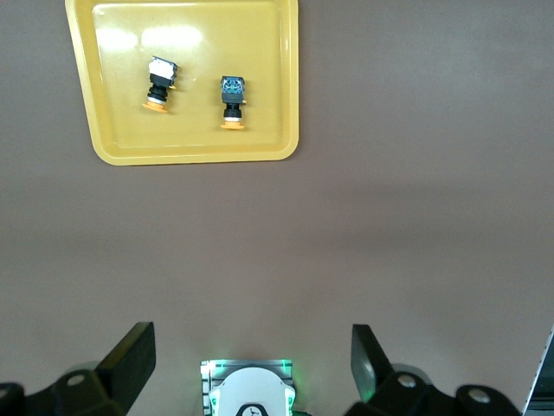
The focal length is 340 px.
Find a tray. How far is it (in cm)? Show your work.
Pixel: (214, 38)
Opposite edges: (80, 82), (297, 82)
Size in the image = 297 − 80 = 217 px
True size ≈ 33.3 cm
Distance from the camera = focal length × true size / size in the image = 340 × 33.3 / 217 = 52.2 cm
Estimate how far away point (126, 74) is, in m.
0.53
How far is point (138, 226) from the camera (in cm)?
61.4
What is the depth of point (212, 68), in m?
0.54
